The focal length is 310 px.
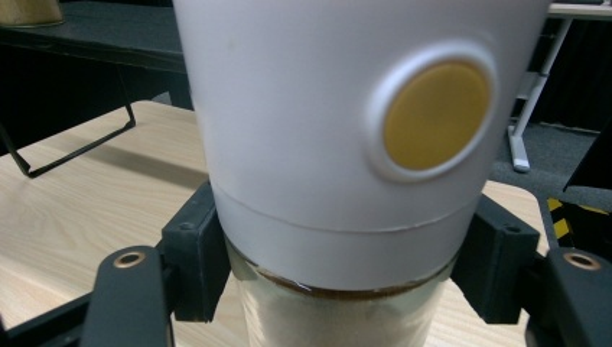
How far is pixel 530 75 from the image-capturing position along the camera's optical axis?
64.81 inches

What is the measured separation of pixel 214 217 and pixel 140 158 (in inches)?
16.91

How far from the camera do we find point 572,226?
48.23 inches

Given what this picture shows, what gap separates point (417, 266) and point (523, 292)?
0.093 feet

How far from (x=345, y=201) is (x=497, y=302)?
0.052 metres

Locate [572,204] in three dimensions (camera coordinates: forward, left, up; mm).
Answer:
(1332, -1142, -134)

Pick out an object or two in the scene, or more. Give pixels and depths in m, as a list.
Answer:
- round yellow disc [438,114]: 0.046 m

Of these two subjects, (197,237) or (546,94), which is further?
(546,94)

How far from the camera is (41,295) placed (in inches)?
10.41

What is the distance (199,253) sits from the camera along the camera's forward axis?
0.227 ft

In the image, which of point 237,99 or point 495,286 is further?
point 495,286

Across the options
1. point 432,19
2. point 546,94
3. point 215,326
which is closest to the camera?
point 432,19

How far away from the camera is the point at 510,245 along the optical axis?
0.226 ft

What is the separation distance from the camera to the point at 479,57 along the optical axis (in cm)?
4.3

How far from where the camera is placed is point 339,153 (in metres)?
0.047

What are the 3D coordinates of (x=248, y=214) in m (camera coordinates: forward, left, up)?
(0.061, 0.011, -0.008)

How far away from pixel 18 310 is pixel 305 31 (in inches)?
13.50

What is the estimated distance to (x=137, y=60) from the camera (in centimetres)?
25.1
